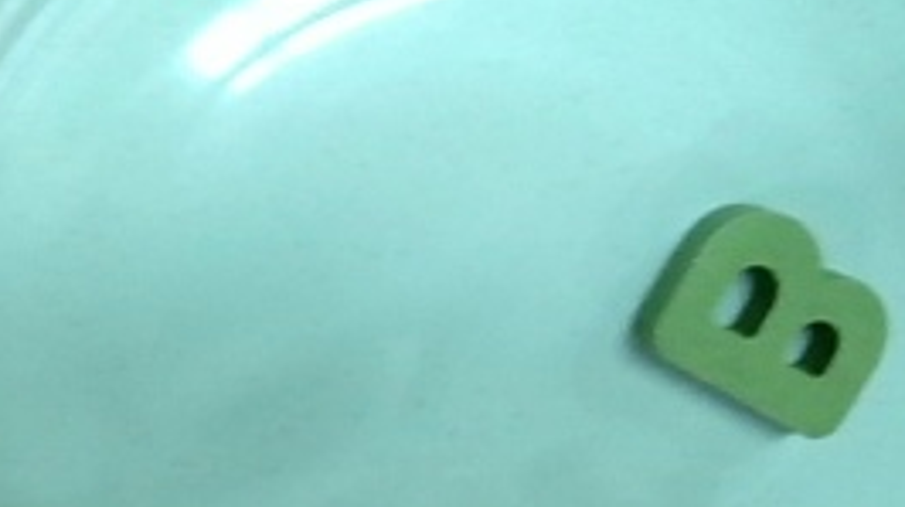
Which direction, right or left, would a robot push the green plate at 256,137 to get it to the small green letter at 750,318?
1) left
2) right
2)
For grasp planning: is the width of the small green letter more than 1 centimeter?
1) No
2) Yes
2)
The green plate at 256,137 is the goal: which vertical direction on screen gets the small green letter there?
1) up
2) down
1)
